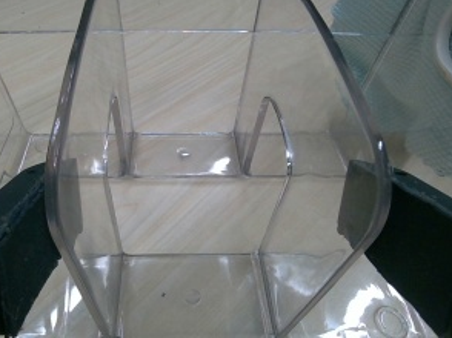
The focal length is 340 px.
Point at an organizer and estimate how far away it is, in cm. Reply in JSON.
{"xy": [212, 126], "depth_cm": 26.5}
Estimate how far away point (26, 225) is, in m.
0.071
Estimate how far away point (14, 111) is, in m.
0.274
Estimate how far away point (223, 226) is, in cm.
20.7
